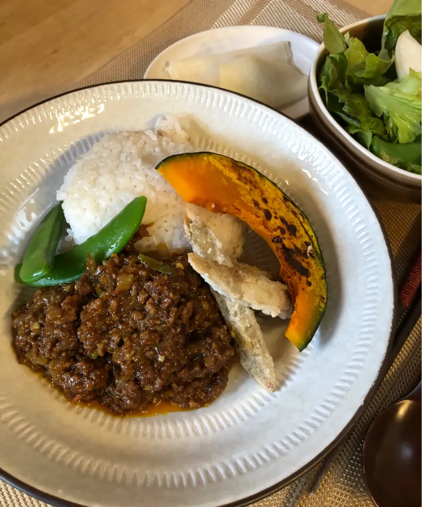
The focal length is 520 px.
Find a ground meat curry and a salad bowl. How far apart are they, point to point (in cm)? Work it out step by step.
Ground meat curry: at (127, 337), depth ≈ 25.9 cm
Salad bowl: at (346, 143), depth ≈ 27.5 cm
Difference across the image ≈ 15.0 cm
Depth difference = 27.5 - 25.9 = 1.6 cm
Straight-line distance = sqrt(difference across the image^2 + depth difference^2) = sqrt(15.0^2 + 1.6^2) = 15.1 cm
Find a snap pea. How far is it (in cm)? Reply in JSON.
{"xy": [93, 246], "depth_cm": 27.7}
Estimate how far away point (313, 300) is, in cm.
25.6
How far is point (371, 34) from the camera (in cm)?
29.7
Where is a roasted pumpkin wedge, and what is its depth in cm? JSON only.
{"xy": [264, 220], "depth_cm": 27.1}
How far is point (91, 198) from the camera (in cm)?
29.3
